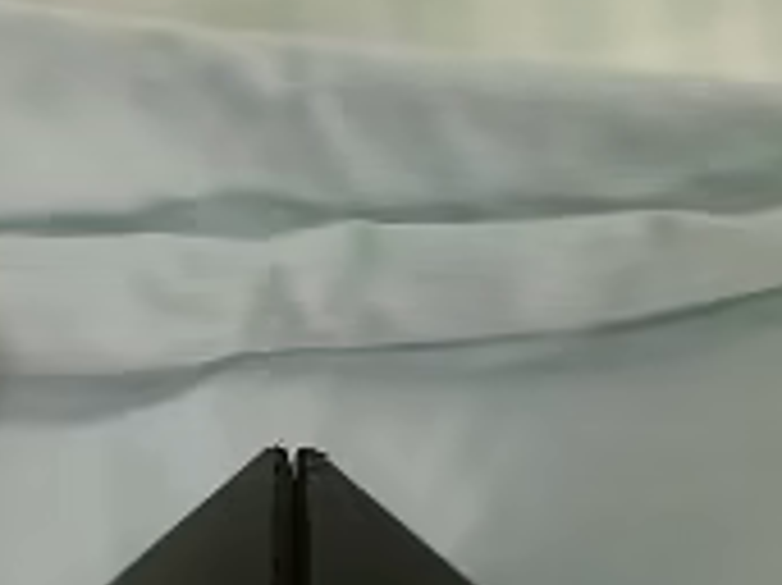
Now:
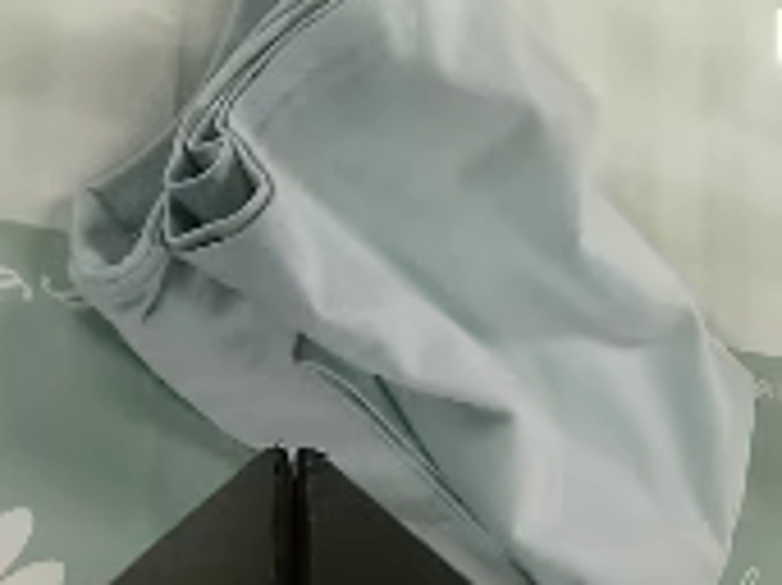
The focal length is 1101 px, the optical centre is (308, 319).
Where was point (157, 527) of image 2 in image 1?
out of view
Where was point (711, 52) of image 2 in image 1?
out of view
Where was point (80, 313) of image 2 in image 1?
out of view
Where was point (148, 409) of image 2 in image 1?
out of view
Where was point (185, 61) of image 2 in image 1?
out of view
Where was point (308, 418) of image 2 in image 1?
out of view
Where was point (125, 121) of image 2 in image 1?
out of view
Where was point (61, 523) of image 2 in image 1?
out of view
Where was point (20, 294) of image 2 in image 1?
out of view
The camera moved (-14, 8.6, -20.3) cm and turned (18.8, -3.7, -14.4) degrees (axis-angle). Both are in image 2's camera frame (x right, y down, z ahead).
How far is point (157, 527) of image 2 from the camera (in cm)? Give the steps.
In image 1: out of view, so can't triangulate
Depth by eye ≈ 35.1 cm
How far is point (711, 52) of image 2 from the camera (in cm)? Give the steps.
In image 1: out of view, so can't triangulate
Depth by eye ≈ 56.7 cm
